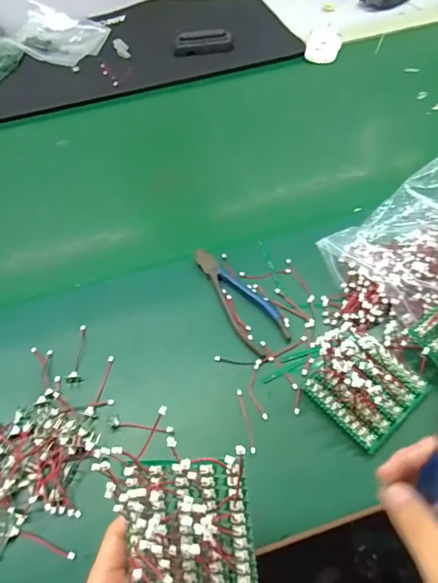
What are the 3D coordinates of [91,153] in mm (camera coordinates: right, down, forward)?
(-221, -239, 738)

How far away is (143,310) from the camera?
45.7cm

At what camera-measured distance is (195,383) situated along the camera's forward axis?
41.1 centimetres

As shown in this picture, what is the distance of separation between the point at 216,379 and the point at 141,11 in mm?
855

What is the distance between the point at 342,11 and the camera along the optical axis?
843 mm

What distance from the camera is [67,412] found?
15.64 inches

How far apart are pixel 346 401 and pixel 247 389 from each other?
8.9cm

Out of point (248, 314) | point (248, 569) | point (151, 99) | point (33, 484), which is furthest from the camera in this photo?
point (151, 99)

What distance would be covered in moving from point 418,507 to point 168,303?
292 mm

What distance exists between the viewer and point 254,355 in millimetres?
419

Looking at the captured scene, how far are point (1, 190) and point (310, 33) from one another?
23.73 inches

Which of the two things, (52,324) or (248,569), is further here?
(52,324)

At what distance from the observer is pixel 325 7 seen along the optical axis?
87.5 cm

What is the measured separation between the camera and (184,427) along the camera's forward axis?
388mm

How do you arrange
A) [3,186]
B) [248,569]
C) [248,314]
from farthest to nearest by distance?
[3,186] → [248,314] → [248,569]

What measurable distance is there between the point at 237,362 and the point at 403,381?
6.01 inches

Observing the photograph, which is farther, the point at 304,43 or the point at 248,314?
the point at 304,43

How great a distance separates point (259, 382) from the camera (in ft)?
1.323

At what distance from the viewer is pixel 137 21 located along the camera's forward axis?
0.881m

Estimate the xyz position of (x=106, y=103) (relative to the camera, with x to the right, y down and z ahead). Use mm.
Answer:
(-191, -319, 719)

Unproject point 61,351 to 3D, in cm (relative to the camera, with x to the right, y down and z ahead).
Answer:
(-16.1, 6.2, 43.6)

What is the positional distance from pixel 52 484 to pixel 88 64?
2.406ft
